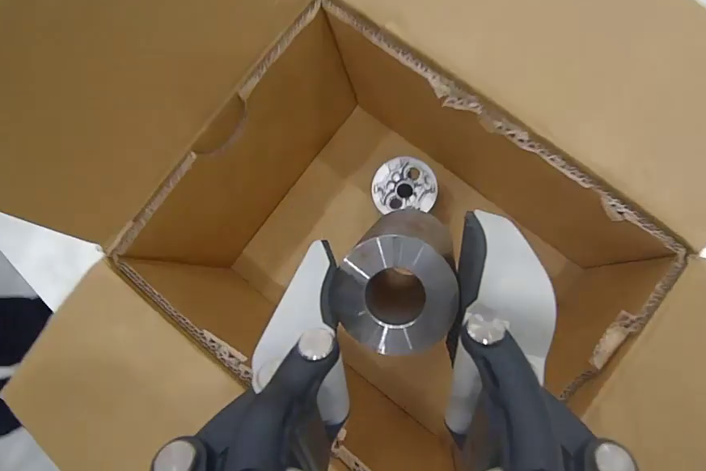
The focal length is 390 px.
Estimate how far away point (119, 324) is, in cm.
24.2
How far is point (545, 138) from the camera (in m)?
0.241
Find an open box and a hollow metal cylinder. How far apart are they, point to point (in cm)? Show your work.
Open box: at (520, 40), depth ~ 24.4 cm
Hollow metal cylinder: at (395, 297), depth ~ 11.3 cm
Gap across the image ~ 15.7 cm
Depth gap = 24.4 - 11.3 = 13.1 cm
Straight-line distance = sqrt(gap across the image**2 + depth gap**2) = sqrt(15.7**2 + 13.1**2) = 20.4 cm
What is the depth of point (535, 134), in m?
0.243
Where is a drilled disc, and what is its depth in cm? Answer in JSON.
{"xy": [404, 190], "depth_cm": 35.6}
